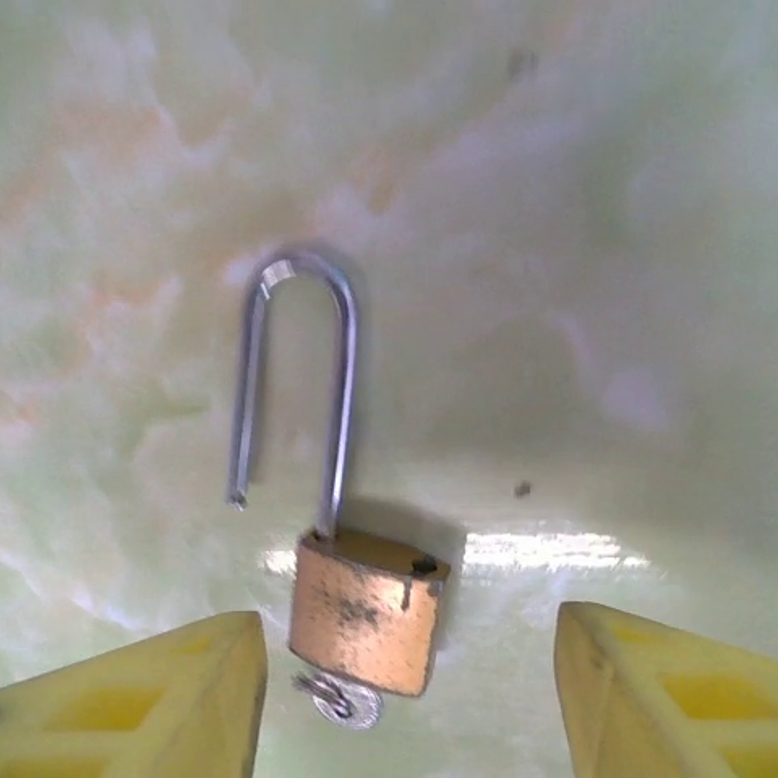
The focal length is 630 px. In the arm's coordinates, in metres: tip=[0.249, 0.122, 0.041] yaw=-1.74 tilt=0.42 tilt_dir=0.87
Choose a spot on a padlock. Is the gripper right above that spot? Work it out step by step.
Padlock: at (367, 608)
Going straight down, the gripper lands at: (468, 541)
Gap right in the image ~ -0.017 m
Gap up in the image ~ -0.010 m
Image right, in the arm's axes = (cos(yaw), sin(yaw)) = (cos(-1.74), sin(-1.74)) = (-0.168, -0.986)
Image up, in the arm's axes = (-sin(yaw), cos(yaw)) = (0.986, -0.168)
Move = gap right * image right + gap up * image up = -0.017 * (-0.168, -0.986) + (-0.010) * (0.986, -0.168) = (-0.007, 0.018) m
Target = tip + move = (0.249, 0.122) + (-0.007, 0.018) = (0.242, 0.140) m
Distance to move = sqrt((-0.007)**2 + 0.018**2) = 0.019 m
Lined up (within 0.02 m)? 0.019 < 0.02, so yes
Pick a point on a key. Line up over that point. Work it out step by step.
Key: at (342, 701)
Going straight down, the gripper lands at: (468, 541)
Gap right in the image ~ -0.028 m
Gap up in the image ~ -0.040 m
Image right, in the arm's axes = (cos(yaw), sin(yaw)) = (cos(-1.74), sin(-1.74)) = (-0.168, -0.986)
Image up, in the arm's axes = (-sin(yaw), cos(yaw)) = (0.986, -0.168)
Move = gap right * image right + gap up * image up = -0.028 * (-0.168, -0.986) + (-0.040) * (0.986, -0.168) = (-0.035, 0.034) m
Target = tip + move = (0.249, 0.122) + (-0.035, 0.034) = (0.214, 0.156) m
Distance to move = sqrt((-0.035)**2 + 0.034**2) = 0.049 m
Already lined up (within 0.02 m)? 0.049 >= 0.02, so no
